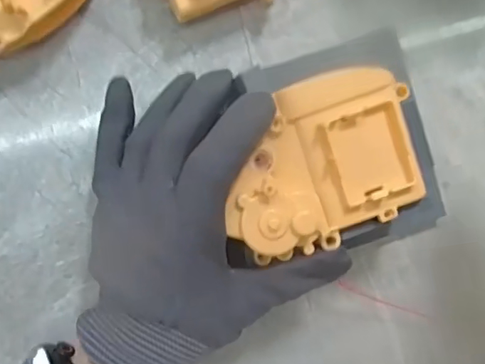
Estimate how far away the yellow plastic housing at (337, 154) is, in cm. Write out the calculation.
Edges: (230, 189), (425, 188)
Actual size ≈ 8.7 cm
Apparent size = √((425 - 230)² + (189 - 188)²) = 195 px
Focal length ≈ 520 px
Distance = focal length × actual size / apparent size = 520 × 8.7 / 195 = 23.2 cm
